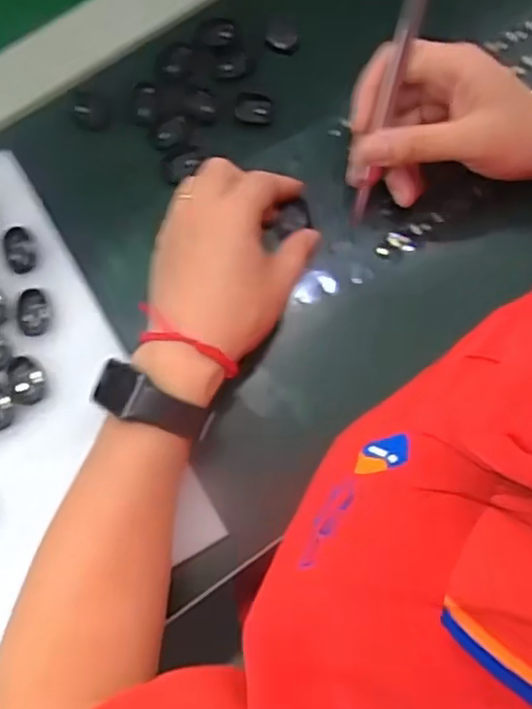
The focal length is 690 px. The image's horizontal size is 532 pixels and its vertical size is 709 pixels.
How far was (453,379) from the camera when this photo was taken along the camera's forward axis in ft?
1.04

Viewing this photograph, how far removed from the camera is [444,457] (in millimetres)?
225

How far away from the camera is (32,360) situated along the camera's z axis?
0.38m

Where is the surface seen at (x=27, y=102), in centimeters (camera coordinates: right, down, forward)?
(-14.8, -15.6, 42.1)

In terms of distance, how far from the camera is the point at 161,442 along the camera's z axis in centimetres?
32.3

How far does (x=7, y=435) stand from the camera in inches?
14.63

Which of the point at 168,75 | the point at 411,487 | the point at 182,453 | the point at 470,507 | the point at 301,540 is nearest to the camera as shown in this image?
the point at 470,507

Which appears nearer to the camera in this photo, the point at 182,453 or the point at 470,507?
the point at 470,507

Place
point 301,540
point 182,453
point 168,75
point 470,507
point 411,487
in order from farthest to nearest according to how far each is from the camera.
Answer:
point 168,75 > point 182,453 > point 301,540 > point 411,487 > point 470,507

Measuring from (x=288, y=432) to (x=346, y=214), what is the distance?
0.14 metres

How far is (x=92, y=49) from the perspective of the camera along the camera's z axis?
0.43 m

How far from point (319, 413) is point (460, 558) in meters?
0.22

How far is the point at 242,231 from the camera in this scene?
35.4 cm

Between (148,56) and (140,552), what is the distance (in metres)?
0.30

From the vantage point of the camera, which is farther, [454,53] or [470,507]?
[454,53]

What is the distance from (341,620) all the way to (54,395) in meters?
0.22

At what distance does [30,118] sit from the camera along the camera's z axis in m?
0.42

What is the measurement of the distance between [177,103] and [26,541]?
0.28 meters

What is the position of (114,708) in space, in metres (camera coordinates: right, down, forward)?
(-0.062, 0.144, 0.274)

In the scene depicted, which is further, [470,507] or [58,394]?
[58,394]

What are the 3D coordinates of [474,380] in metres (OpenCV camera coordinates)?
(0.090, 0.011, 0.302)

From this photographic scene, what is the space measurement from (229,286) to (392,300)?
0.12 metres

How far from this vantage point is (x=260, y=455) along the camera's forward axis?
1.288 feet
